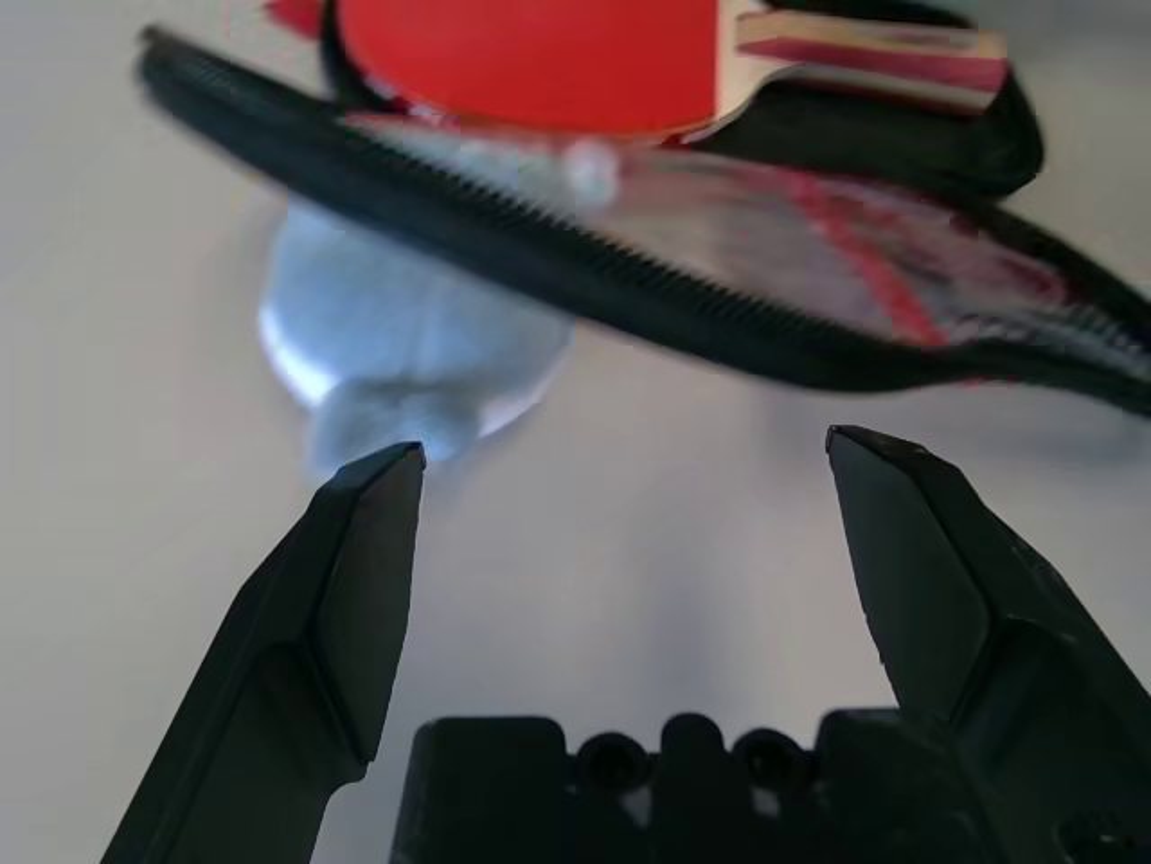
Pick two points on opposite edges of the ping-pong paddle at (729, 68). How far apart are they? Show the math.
Physical span ≈ 24.7 cm
Edge pixels: (360, 68), (1006, 68)
Span in pixels = 1006 - 360 = 646 px
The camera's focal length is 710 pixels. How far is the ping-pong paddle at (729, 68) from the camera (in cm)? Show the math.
Depth = focal length × physical span / span in pixels = 710 × 24.7 / 646 = 27.1 cm
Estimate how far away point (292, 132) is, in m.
0.111
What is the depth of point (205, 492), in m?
0.184
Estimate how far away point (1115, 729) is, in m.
0.062
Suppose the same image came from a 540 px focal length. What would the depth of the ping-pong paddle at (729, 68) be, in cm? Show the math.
Depth = focal length × physical span / span in pixels = 540 × 24.7 / 646 = 20.6 cm
